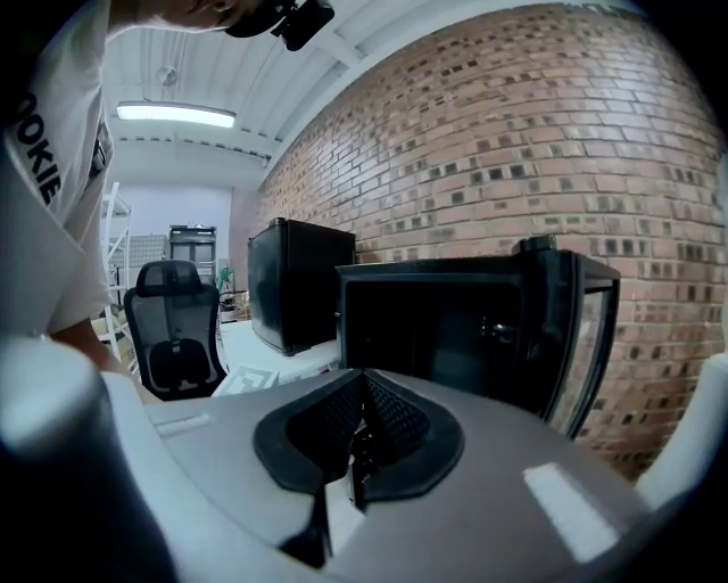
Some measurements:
What's the distance to pixel (460, 241) from the camera position? Approximately 50.7 cm
How far is pixel (312, 220) from where the picture was taken? Approximately 109.7 cm
Would you say pixel (270, 235) sits under 39 cm away from the camera? No
